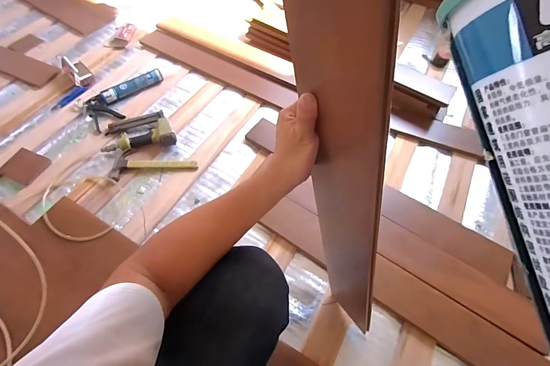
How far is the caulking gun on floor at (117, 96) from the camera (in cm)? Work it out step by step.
Endpoints: (88, 116), (162, 73)
Physical size ≈ 35.4 cm
Size in the image = sqrt((162 - 88)^2 + (116 - 73)^2) = 86 px
Focal length ≈ 310 px
Depth = focal length * physical size / size in the image = 310 * 35.4 / 86 = 127.6 cm
